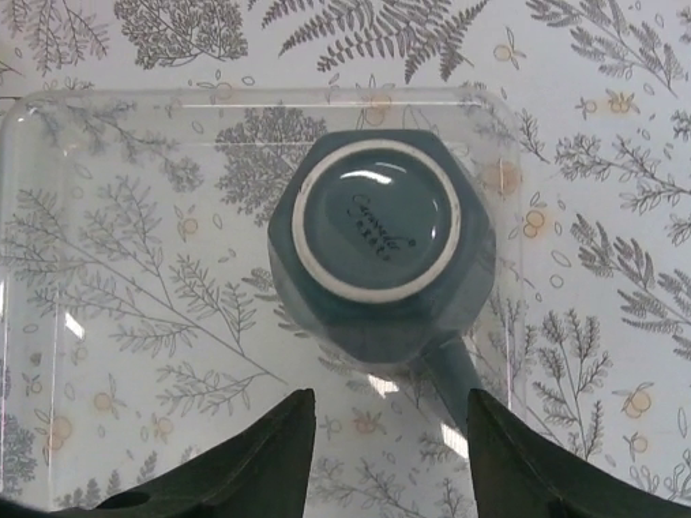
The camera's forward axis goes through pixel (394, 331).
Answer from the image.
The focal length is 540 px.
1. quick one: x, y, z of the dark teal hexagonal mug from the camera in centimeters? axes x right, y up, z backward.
(-0.3, 2.4, -14.8)
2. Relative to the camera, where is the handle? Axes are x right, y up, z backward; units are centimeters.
(1.8, -1.0, -17.7)
